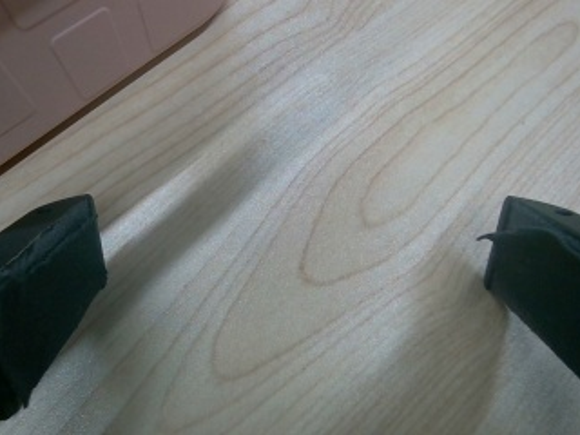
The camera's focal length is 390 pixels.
* **camera depth of point (439, 22) (millimeters):** 132
* **3D distance between point (309, 350) and point (66, 133) (millimeters):** 87
* **distance from point (439, 22) to point (278, 118) (millimeters):** 66
* **Distance (point (568, 410), point (229, 115)) (millimeters):** 107
* **point (278, 118) depth from viewpoint (millimeters):** 112
* **point (229, 115) range from camera (millimeters):** 112
